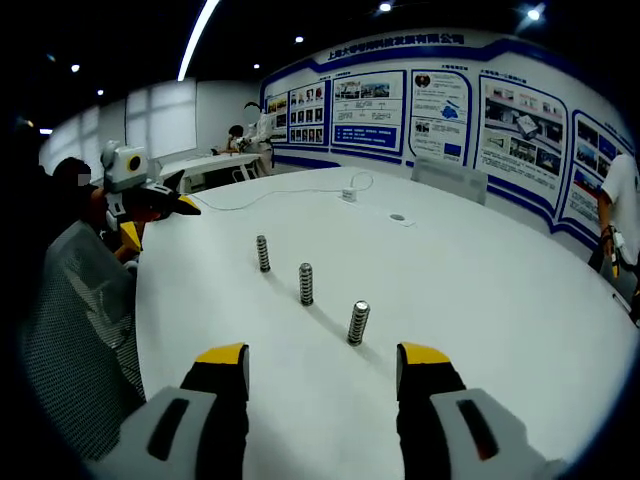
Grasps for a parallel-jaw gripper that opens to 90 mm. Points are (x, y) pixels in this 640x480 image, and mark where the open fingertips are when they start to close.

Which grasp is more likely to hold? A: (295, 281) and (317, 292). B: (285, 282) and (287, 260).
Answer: A

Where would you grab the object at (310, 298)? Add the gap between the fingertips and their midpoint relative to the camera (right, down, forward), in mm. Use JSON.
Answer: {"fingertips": [[289, 284], [323, 287]], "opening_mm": 41, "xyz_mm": [-21, 47, 249]}

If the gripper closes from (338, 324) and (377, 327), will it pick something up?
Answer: Yes

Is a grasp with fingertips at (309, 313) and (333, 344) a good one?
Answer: No

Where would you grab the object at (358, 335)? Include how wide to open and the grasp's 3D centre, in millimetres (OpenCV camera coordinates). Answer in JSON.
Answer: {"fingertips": [[338, 310], [378, 341]], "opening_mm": 56, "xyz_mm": [34, 79, 199]}

